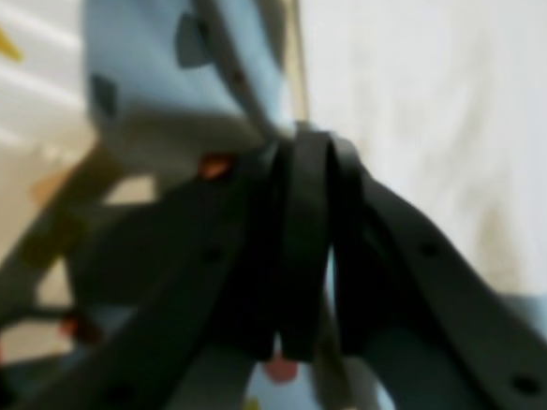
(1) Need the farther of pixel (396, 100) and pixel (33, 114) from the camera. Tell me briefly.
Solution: Pixel (396, 100) lies farther out.
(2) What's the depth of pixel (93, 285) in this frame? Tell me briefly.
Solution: Roughly 11.6 centimetres.
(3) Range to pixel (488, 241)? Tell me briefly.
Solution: Estimated at 14.1 centimetres.
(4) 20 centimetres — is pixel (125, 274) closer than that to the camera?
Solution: yes
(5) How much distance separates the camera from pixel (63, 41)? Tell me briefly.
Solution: It's about 10.1 centimetres away.
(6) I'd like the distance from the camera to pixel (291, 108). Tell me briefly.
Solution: Depth: 12.0 centimetres.
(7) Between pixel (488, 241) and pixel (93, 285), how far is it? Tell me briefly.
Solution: It's about 10.3 centimetres.
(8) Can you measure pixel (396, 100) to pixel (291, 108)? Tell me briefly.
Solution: 2.6 centimetres
